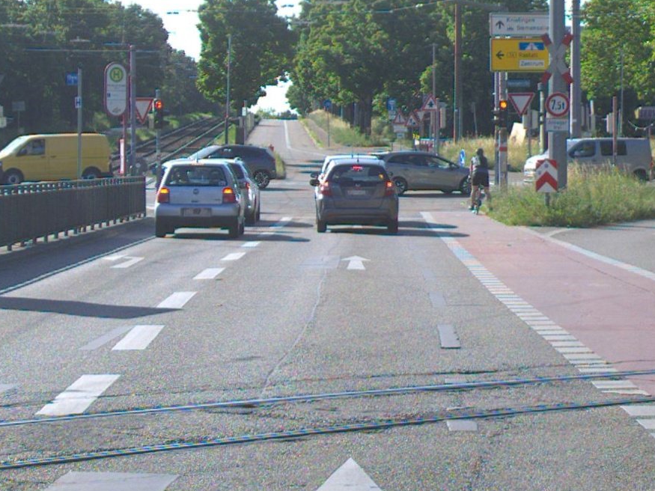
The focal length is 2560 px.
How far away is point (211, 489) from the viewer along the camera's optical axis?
11335 mm

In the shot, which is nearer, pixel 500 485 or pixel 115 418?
pixel 500 485

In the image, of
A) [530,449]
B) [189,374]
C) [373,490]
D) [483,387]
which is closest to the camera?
[373,490]

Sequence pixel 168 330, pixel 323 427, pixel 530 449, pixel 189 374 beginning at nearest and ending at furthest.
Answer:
pixel 530 449
pixel 323 427
pixel 189 374
pixel 168 330

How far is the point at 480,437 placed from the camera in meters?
13.3

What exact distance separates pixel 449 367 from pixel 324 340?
9.70 feet

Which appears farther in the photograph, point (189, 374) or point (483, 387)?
point (189, 374)

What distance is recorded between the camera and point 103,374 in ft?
56.4

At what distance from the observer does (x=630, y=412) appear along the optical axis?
572 inches

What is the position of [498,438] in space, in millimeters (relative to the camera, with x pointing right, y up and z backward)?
(885, -993, -13324)

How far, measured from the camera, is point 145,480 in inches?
457

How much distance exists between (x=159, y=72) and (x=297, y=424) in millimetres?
47357

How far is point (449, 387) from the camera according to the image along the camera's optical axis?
52.6 ft

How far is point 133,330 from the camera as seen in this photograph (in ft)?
70.7

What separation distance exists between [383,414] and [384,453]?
6.14 ft

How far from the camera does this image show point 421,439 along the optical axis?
519 inches

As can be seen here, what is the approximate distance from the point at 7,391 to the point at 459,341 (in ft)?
16.9

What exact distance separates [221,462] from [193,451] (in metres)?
0.39

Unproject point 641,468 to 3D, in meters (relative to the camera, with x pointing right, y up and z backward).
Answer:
(1.47, -1.03, -11.96)

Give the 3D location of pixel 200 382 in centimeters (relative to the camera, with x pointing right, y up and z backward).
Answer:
(-81, -88, -1658)

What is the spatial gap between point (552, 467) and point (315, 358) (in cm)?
676

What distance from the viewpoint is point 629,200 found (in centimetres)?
6212
